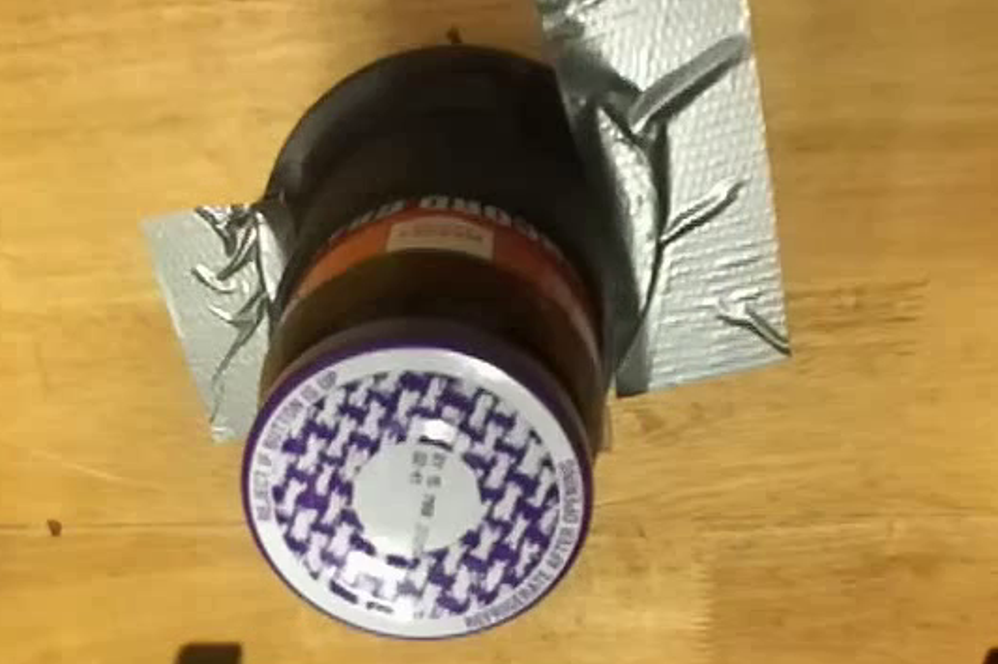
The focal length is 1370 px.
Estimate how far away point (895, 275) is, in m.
0.36
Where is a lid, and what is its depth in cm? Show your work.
Pixel: (416, 457)
Endpoints: (244, 480), (588, 480)
Span in the image = 588 - 244 = 344 px
True span ≈ 6.5 cm
Depth = focal length · true span / span in the image = 1370 · 6.5 / 344 = 25.9 cm
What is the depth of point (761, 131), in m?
0.35
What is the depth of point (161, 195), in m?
0.38
